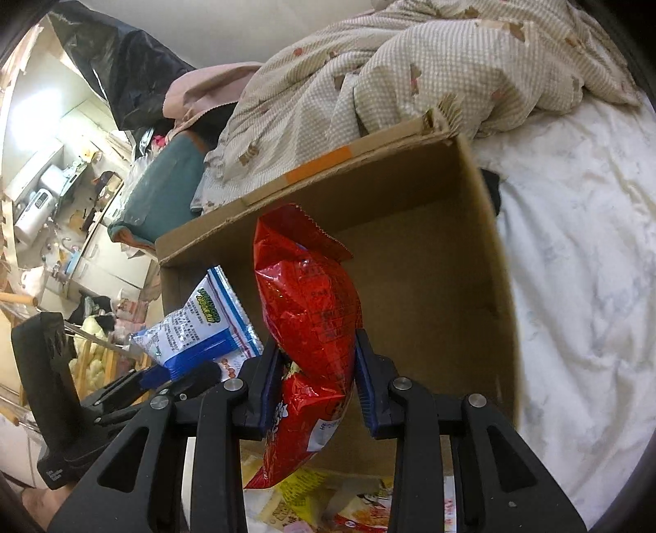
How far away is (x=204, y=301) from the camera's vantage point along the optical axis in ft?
0.600

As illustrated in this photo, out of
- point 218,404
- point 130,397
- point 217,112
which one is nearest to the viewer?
point 218,404

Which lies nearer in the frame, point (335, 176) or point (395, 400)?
point (395, 400)

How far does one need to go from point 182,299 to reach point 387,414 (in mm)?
246

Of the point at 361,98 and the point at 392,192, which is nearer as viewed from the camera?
the point at 392,192

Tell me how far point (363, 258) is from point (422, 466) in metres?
0.196

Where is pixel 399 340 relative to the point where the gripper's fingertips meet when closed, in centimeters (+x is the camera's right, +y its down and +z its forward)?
(6.9, 2.2, 7.7)

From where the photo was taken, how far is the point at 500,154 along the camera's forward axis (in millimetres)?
231

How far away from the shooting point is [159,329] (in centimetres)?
16.4

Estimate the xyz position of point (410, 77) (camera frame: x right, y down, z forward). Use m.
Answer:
(0.120, -0.254, 0.241)

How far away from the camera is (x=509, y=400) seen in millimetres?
95

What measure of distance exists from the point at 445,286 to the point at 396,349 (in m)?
0.069

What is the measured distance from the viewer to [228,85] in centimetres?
73.7

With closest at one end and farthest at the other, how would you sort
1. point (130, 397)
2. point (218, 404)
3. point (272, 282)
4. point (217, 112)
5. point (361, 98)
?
point (218, 404), point (272, 282), point (130, 397), point (361, 98), point (217, 112)

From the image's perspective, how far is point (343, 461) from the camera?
0.140 meters

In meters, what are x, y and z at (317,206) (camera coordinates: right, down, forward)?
(0.000, -0.046, 0.173)

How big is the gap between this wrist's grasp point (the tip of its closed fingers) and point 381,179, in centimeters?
10.2

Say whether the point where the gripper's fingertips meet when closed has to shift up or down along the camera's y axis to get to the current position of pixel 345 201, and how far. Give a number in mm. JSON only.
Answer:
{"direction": "up", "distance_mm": 86}

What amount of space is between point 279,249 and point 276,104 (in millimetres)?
538

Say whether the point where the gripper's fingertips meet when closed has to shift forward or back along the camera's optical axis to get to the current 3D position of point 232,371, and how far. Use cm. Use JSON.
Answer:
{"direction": "forward", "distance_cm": 4.4}

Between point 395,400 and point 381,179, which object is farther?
point 381,179

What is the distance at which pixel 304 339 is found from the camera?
8.6 cm

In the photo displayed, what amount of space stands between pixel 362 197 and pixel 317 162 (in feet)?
0.565

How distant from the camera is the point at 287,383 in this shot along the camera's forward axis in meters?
0.088

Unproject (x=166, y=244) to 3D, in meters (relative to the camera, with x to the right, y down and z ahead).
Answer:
(-0.168, -0.031, 0.244)

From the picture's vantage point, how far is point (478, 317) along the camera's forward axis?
6.70 inches

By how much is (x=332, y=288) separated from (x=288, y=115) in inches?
18.56
